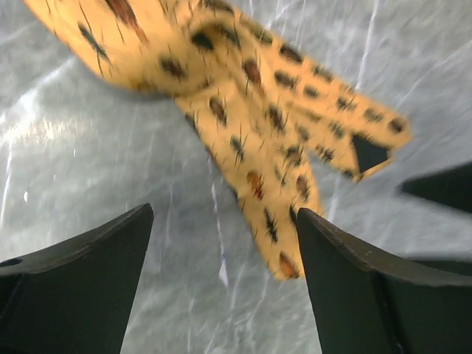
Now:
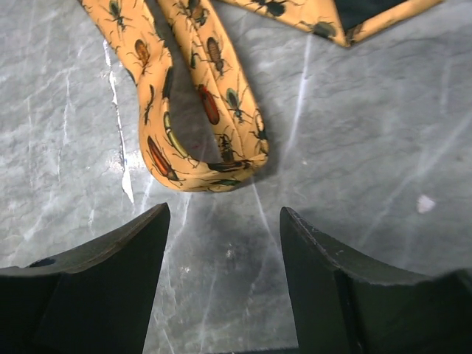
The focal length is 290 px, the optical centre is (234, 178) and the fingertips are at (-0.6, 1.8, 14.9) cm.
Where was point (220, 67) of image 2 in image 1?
[305, 198]
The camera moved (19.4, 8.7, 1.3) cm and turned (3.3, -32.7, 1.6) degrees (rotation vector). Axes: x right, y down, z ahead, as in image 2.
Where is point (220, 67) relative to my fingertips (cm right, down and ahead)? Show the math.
In image 1: (305, 198)
Lens distortion: small
With the camera's turn undone = (305, 198) rotated by (-3.3, 32.7, -1.6) degrees = (542, 221)
Shift in x = 542 - 220 = 322 px
Pixels from centre = 542 - 234 = 308 px
Depth = (focal length * move right - pixels from centre * move ahead) / shift = (290 * 19.4 - 308 * 1.3) / 322 = (5626 - 400.4) / 322 = 5225.6 / 322 = 16.2 cm
Right of the camera = (x - centre x) * depth / focal length = (220 - 234) * 16.2 / 290 = -0.8 cm
Down from the camera = (y - centre y) * depth / focal length = (67 - 178) * 16.2 / 290 = -6.2 cm
From the fingertips = (right, down, depth) - fingertips = (-0.8, -6.2, 16.2) - (-0.6, 1.8, 14.9) = (-0.2, -8.0, 1.3) cm
Between the fingers? no
